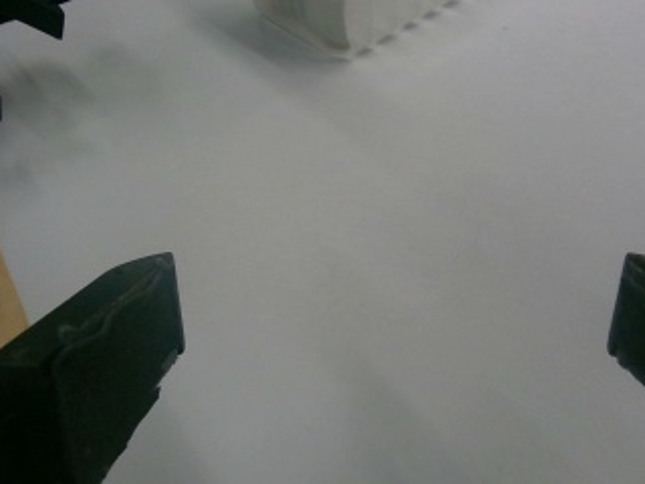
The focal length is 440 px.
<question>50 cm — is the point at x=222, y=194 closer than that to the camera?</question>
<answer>yes</answer>
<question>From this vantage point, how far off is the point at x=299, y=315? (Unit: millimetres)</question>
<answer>roughly 210 mm</answer>
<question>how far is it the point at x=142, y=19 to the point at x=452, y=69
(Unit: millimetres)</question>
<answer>roughly 291 mm</answer>
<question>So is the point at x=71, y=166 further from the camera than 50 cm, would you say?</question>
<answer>no</answer>
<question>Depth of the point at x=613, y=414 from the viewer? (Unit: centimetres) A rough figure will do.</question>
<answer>roughly 16 cm</answer>
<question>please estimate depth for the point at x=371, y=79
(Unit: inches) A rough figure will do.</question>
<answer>roughly 12 in</answer>
